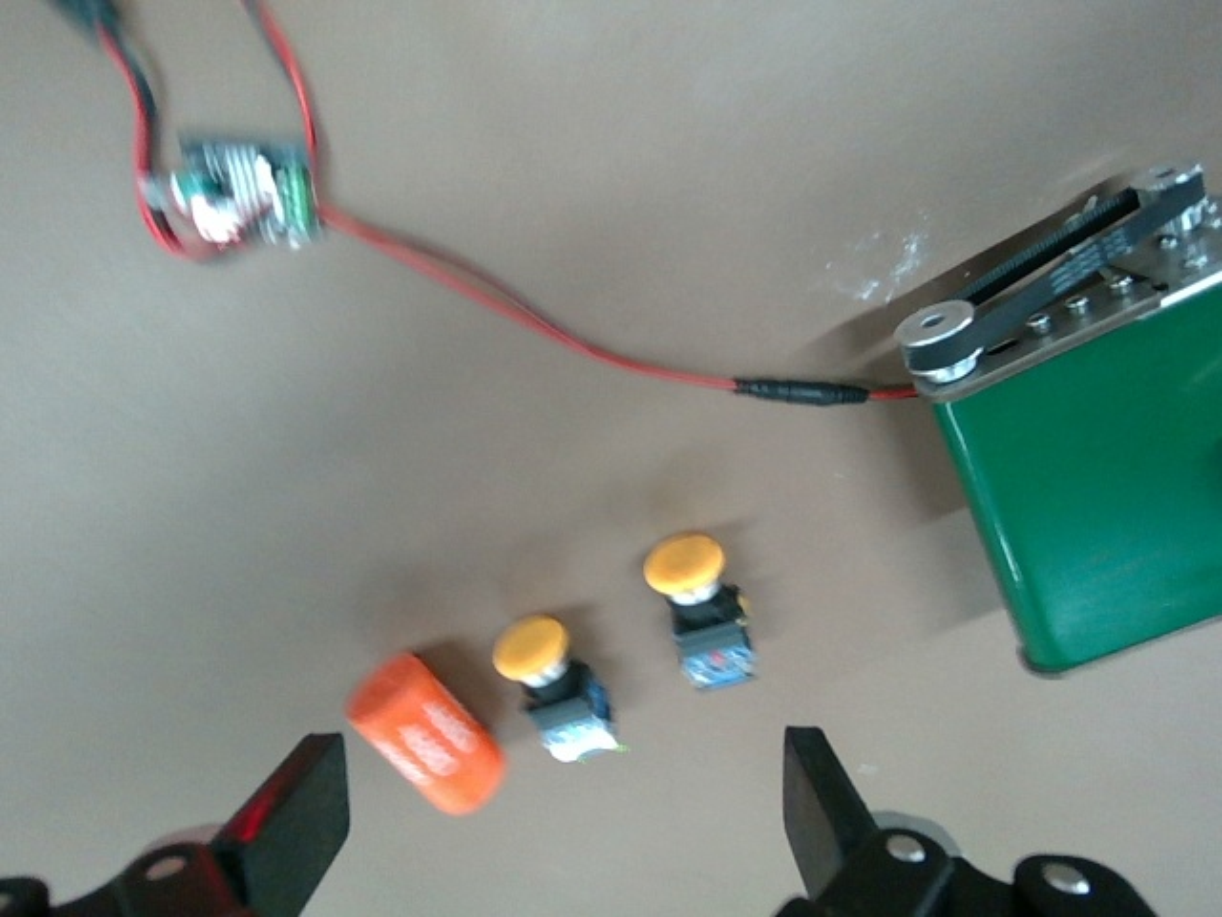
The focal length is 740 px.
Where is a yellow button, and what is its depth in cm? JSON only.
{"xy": [690, 562], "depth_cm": 35.3}
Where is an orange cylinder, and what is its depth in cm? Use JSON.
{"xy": [401, 707], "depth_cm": 37.4}
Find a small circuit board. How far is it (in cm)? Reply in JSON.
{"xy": [243, 190], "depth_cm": 28.6}
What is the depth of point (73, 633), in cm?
39.6
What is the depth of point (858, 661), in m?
0.41
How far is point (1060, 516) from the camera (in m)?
0.29
